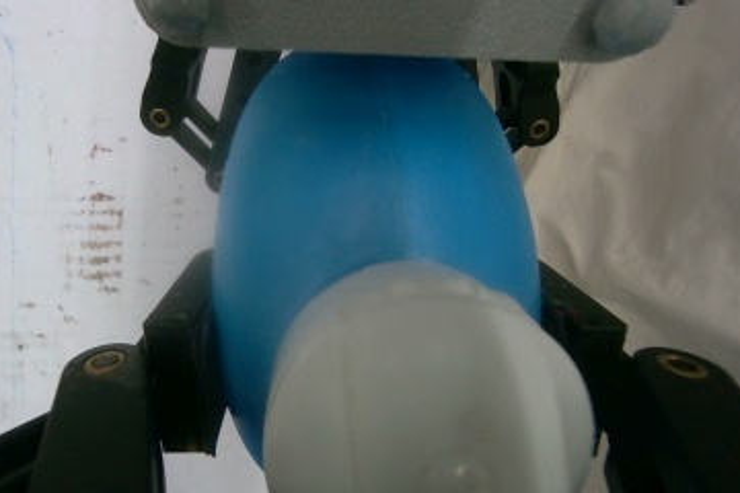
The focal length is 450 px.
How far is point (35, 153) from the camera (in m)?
0.313
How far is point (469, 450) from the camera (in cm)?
5.0
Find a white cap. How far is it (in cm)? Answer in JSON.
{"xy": [428, 395], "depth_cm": 5.1}
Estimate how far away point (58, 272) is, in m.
0.321
